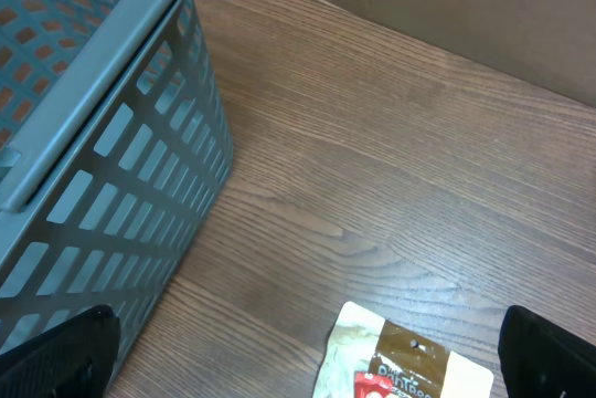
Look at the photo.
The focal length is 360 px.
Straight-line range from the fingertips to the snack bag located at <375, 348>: 28.6 centimeters.
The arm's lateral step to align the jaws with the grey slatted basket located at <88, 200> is 10.6 centimeters left.
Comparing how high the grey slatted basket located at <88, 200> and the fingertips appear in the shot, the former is higher.
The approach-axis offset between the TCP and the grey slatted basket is 8.7 centimeters.
